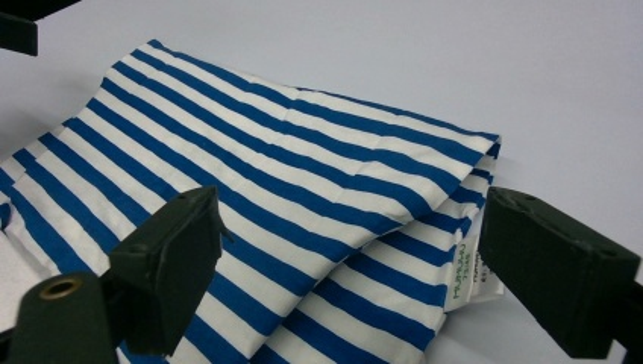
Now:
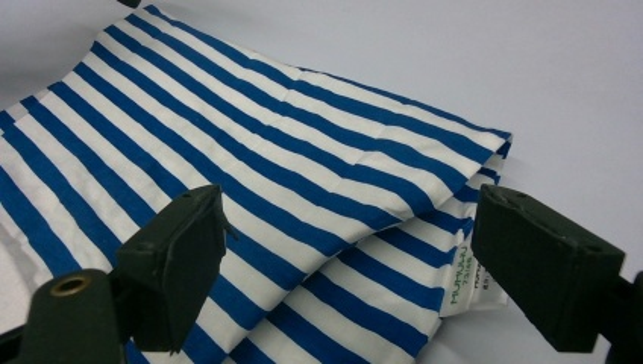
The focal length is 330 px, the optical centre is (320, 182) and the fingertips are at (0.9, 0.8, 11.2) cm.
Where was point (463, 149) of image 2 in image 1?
[455, 154]
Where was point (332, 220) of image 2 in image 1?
[338, 228]
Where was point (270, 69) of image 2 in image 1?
[270, 91]
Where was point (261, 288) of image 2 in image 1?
[275, 296]
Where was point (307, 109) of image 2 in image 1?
[306, 127]
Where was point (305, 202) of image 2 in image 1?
[311, 213]
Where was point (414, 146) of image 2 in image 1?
[409, 153]
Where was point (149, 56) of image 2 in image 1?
[155, 88]
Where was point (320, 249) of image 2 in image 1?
[328, 256]
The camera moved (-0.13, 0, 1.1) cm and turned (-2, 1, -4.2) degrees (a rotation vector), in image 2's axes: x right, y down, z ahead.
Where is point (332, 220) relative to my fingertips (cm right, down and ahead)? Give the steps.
In image 1: (338, 228)
Lens distortion: small
With the camera's turn undone = (338, 228) rotated by (2, -1, 4.2) degrees = (329, 217)
Shift in x = 329 − 332 = -3 px, too small to triangulate
Depth by eye ≈ 13.9 cm
Right of the camera = (x − centre x) × depth / focal length = (332 − 320) × 13.9 / 330 = 0.5 cm
Down from the camera = (y − centre y) × depth / focal length = (220 − 182) × 13.9 / 330 = 1.6 cm
From the fingertips = (right, down, depth) − fingertips = (0.5, 1.6, 13.9) − (0.9, 0.8, 11.2) = (-0.4, 0.8, 2.7) cm
Between the fingers? no
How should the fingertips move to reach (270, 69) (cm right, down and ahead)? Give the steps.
In image 1: (270, 91)
Lens distortion: small
With the camera's turn undone = (270, 91) rotated by (2, -1, 4.2) degrees = (271, 75)
Shift in y = 75 − 69 = 6 px, too small to triangulate
Depth by eye ≈ 21.3 cm
Right of the camera = (x − centre x) × depth / focal length = (270 − 320) × 21.3 / 330 = -3.2 cm
Down from the camera = (y − centre y) × depth / focal length = (69 − 182) × 21.3 / 330 = -7.3 cm
From the fingertips = (right, down, depth) − fingertips = (-3.2, -7.3, 21.3) − (0.9, 0.8, 11.2) = (-4.1, -8.1, 10.1) cm
Between the fingers? no
